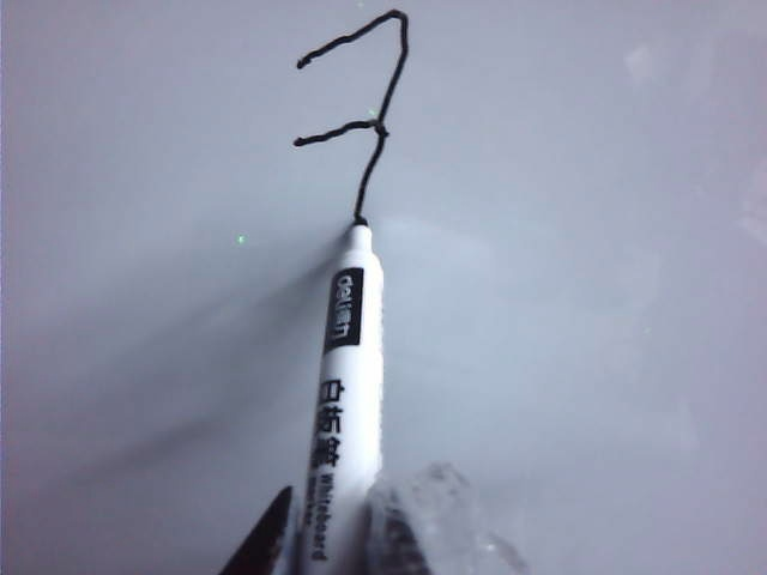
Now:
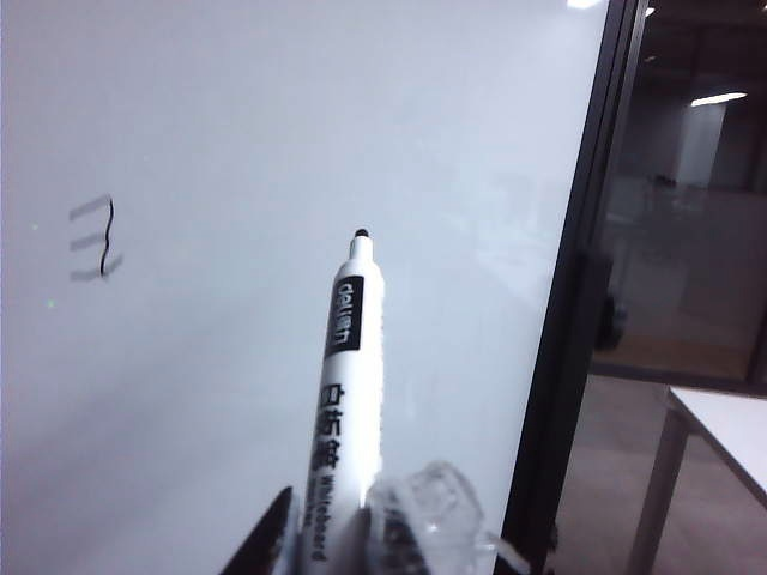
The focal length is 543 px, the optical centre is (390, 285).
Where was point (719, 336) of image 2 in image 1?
out of view
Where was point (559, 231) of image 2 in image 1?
out of view
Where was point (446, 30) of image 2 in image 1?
out of view
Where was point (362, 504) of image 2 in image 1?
moved
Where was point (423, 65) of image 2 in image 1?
out of view
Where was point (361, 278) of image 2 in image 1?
moved
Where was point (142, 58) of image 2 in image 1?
out of view
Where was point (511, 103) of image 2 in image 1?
out of view
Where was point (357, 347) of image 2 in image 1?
moved
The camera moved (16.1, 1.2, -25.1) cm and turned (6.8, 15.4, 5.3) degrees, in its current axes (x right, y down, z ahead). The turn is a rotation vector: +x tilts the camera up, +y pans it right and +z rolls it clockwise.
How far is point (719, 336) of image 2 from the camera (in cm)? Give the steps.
Same point in image 1: out of view, so can't triangulate
Depth by eye: about 225.3 cm
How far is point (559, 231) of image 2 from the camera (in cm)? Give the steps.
Same point in image 1: out of view, so can't triangulate
Depth by eye: about 40.3 cm
